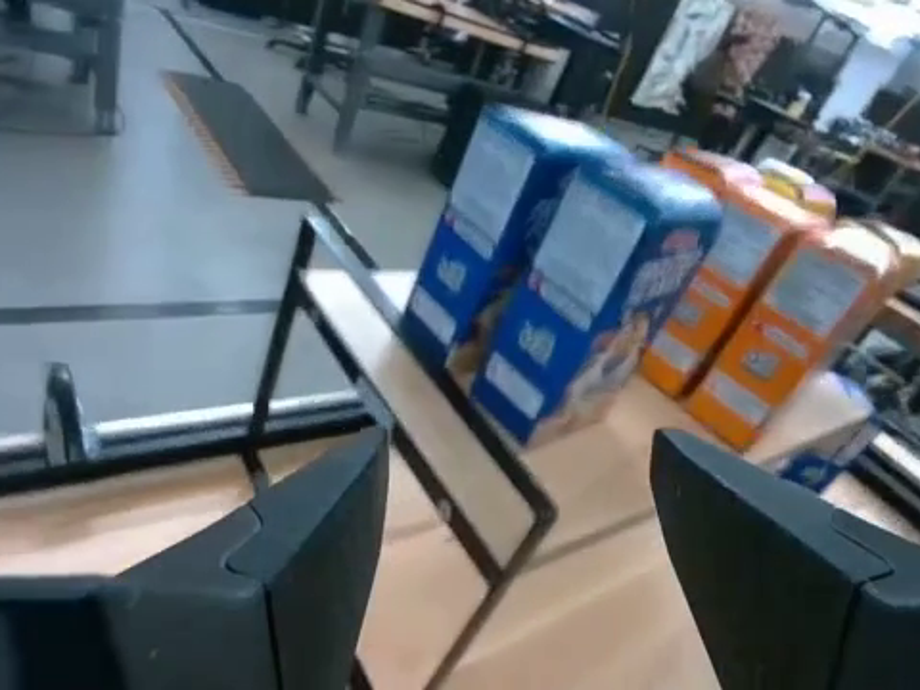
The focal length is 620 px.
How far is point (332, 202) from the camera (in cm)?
285.2
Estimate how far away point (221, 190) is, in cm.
259.8
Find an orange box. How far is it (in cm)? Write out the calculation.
Location: (827, 288)
Edge pixels: (755, 305), (829, 359)
Size in the image = sqrt((829 - 755)**2 + (359 - 305)**2) = 92 px
Physical size ~ 4.6 cm
Depth = focal length * physical size / size in the image = 620 * 4.6 / 92 = 31.0 cm
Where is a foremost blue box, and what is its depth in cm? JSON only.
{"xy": [631, 232], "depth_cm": 23.1}
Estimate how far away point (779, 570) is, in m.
0.070
